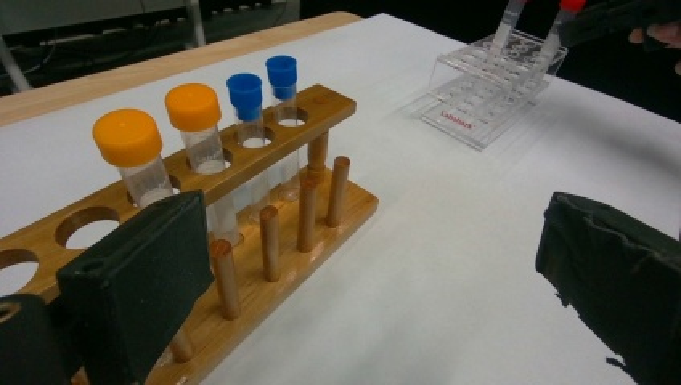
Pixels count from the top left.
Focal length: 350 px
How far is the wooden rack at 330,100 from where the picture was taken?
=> About 9.2 in.
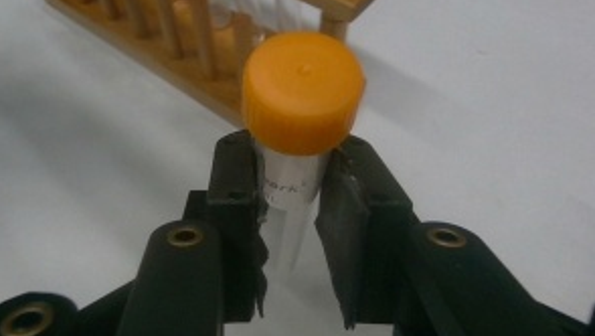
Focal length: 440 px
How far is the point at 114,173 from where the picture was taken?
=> About 9.2 in.
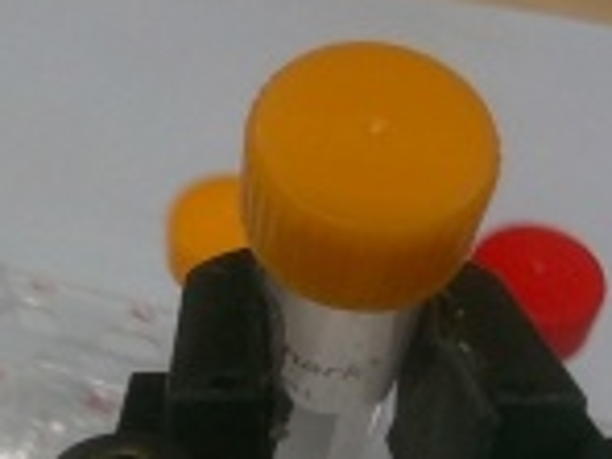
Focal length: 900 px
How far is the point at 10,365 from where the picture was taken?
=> About 7.2 in.
